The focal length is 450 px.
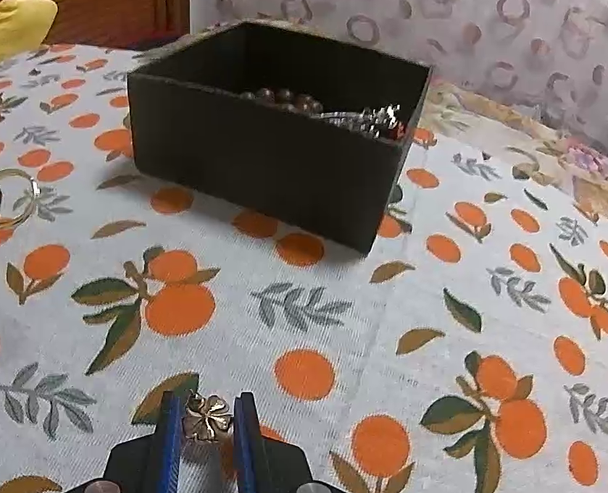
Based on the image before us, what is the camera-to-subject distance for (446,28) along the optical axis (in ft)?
5.753

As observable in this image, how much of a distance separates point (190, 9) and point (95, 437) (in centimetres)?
234.1

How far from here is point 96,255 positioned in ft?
0.577

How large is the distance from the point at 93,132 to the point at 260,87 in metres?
0.117

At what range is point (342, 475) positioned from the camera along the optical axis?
0.126 metres

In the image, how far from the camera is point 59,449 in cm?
11.3

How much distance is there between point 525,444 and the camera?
14.3cm

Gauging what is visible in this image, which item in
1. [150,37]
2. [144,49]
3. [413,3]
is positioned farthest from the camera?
[413,3]

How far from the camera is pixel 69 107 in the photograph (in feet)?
0.911

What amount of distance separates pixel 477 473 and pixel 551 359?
2.85 inches

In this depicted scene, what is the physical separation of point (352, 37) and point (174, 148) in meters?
1.996

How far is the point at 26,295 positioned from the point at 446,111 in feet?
3.728

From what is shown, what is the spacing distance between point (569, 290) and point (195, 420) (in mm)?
203

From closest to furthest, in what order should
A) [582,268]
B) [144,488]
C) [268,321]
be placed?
[144,488], [268,321], [582,268]

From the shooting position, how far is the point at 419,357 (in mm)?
165

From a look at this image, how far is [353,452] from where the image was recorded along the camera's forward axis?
0.132 m

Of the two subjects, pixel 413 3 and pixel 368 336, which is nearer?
pixel 368 336

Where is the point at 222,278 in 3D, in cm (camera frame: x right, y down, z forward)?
(-3.3, 1.3, 17.8)

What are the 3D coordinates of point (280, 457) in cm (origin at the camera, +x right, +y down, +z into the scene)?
(-0.4, 4.6, 9.0)

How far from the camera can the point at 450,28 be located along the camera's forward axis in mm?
1746

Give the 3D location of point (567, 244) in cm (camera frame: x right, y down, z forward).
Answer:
(16.7, -0.6, 24.6)

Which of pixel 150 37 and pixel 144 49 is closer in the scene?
pixel 144 49

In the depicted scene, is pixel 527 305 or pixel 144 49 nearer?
pixel 527 305
